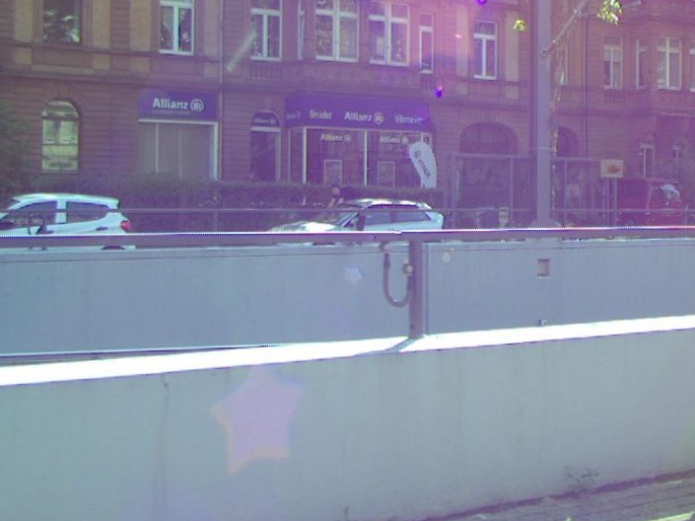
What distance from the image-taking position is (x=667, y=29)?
134 ft

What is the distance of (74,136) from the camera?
31121 millimetres

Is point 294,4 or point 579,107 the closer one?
point 294,4

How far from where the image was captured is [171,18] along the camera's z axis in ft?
106

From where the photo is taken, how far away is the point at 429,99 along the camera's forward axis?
36645 millimetres

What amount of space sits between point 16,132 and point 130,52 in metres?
6.12

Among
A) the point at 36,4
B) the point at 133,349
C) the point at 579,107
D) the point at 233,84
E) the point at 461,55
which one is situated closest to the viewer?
the point at 133,349

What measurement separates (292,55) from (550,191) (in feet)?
65.2

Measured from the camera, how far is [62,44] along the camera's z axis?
3051 cm

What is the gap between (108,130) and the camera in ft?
103

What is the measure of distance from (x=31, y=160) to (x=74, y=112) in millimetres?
1985

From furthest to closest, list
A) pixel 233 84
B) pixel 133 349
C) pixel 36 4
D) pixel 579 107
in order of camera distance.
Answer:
pixel 579 107 > pixel 233 84 > pixel 36 4 > pixel 133 349

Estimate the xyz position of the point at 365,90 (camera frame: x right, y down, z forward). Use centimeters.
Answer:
(64, -557, 3364)

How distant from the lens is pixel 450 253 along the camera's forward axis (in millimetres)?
13718

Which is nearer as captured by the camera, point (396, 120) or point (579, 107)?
point (396, 120)

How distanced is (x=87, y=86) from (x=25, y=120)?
83.8 inches

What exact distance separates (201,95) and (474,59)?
11590 mm

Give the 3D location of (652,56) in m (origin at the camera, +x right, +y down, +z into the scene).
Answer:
(13.17, -8.43, 41.97)

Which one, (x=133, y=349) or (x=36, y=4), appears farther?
(x=36, y=4)

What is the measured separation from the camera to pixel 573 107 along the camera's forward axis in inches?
1584

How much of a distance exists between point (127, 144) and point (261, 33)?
5.86 metres

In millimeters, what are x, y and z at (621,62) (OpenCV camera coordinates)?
(11514, -7999, 41101)

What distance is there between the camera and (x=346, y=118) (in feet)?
110
